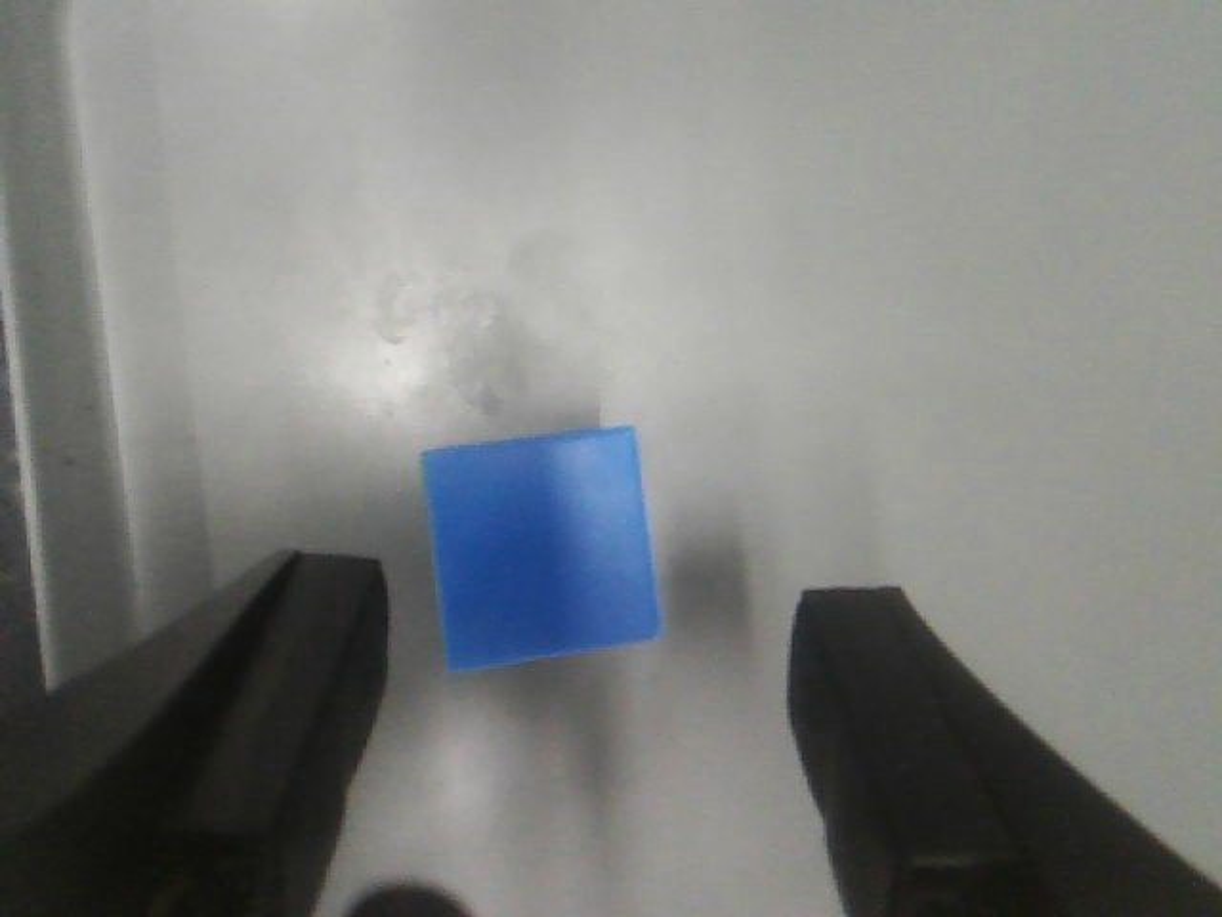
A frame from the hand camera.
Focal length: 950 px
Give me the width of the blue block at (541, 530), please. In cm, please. 3.4 centimetres
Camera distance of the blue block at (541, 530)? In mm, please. 150 millimetres
